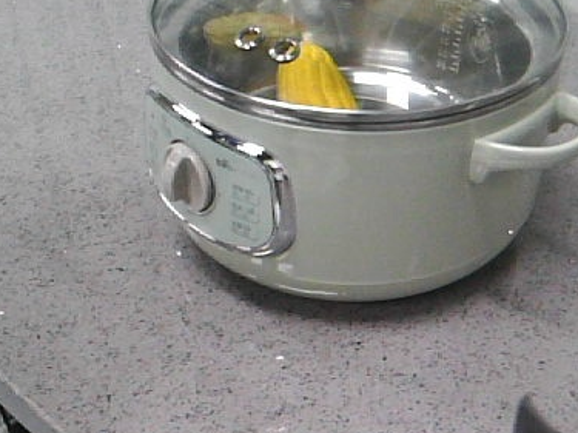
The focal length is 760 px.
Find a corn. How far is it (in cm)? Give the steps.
Pixel: (310, 80)
Edges: (277, 70), (343, 77)
Size in pixels = sqrt((343 - 277)^2 + (77 - 70)^2) = 66 px
Actual size: about 4.2 cm
Distance = focal length * actual size / size in pixels = 760 * 4.2 / 66 = 48.4 cm
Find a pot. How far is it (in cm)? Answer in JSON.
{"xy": [372, 184], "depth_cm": 37.6}
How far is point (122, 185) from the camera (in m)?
0.55
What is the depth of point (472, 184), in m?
0.39
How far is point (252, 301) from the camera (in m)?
0.46
